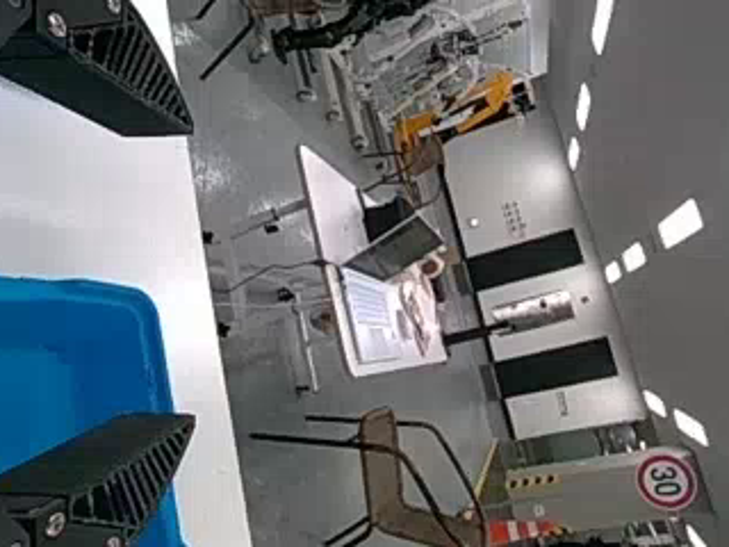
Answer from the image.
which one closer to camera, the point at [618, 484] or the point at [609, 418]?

the point at [618, 484]

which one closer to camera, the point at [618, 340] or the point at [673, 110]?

the point at [673, 110]

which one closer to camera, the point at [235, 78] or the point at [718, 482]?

the point at [235, 78]

